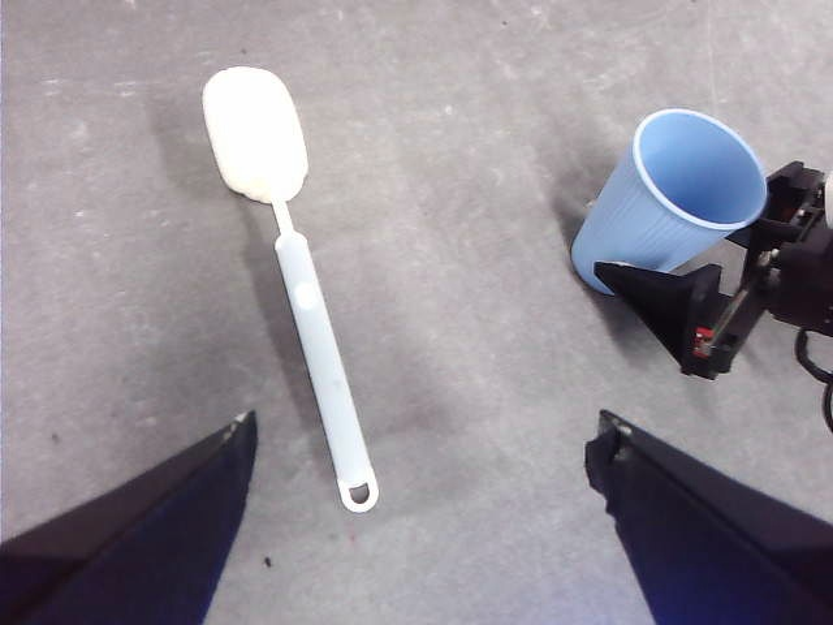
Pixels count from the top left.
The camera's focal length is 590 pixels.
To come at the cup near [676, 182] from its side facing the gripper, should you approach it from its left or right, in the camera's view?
Left
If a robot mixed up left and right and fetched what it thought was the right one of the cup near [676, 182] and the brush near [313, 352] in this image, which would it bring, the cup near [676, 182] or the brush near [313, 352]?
The brush
